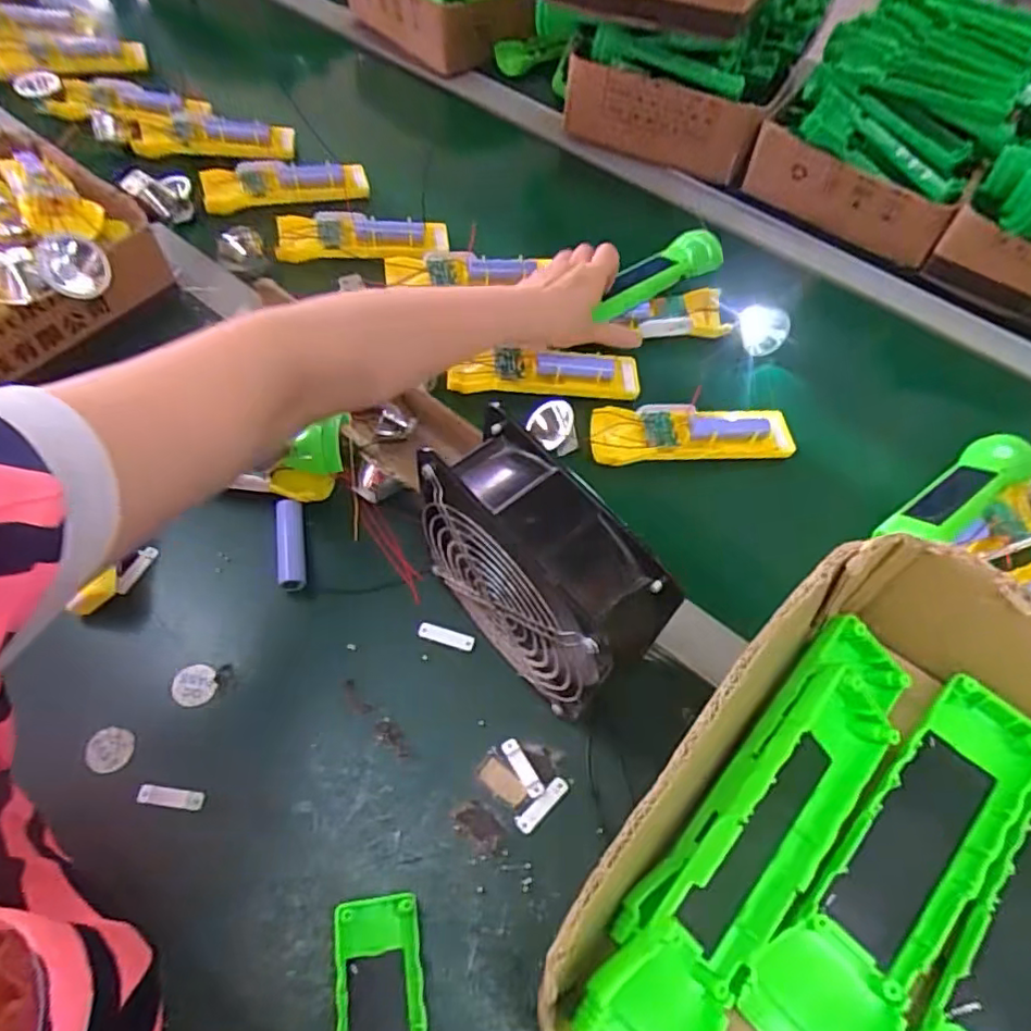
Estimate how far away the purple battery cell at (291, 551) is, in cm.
46.4
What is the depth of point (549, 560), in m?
0.349
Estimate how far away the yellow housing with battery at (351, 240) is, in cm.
63.0
